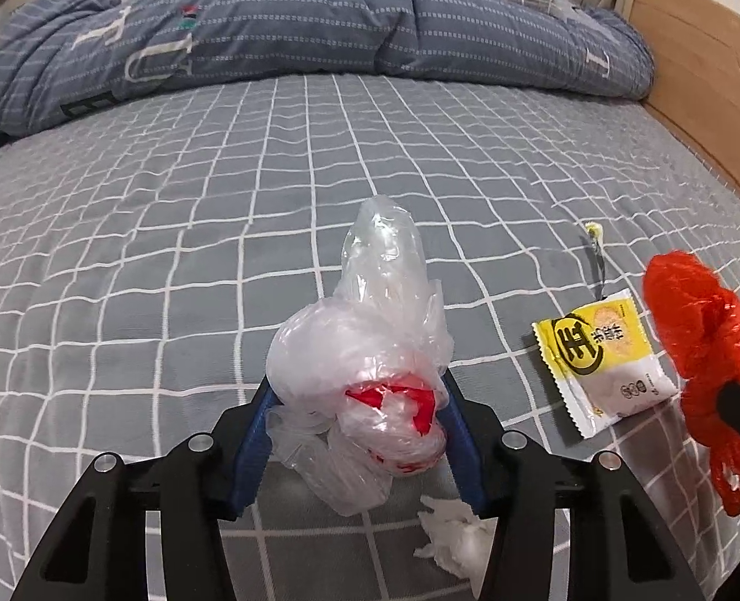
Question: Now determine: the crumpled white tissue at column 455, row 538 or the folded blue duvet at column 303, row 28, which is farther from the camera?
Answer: the folded blue duvet

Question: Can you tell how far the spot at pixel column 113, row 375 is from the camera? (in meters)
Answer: 0.148 meters

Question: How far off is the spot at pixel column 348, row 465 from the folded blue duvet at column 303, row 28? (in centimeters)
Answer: 59.8 centimeters

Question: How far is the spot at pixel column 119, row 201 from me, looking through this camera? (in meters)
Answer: 0.253 meters

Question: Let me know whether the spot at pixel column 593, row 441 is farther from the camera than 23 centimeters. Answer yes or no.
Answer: no

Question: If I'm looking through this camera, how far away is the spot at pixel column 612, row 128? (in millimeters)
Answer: 551 millimeters

